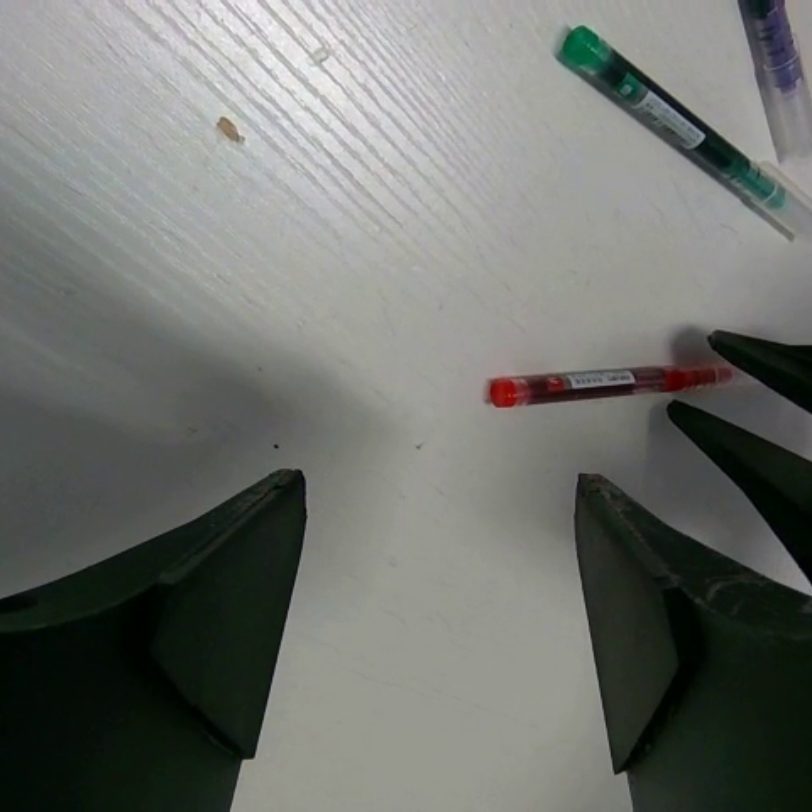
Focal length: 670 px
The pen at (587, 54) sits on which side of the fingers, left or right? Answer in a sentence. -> For alignment with the pen at (587, 54), the direction of travel is right.
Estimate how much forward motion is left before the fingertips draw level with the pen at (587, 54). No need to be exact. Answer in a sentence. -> The gripper's remaining advance to be level with the pen at (587, 54) is 12 cm.
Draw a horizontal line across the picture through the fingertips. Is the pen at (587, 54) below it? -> No.
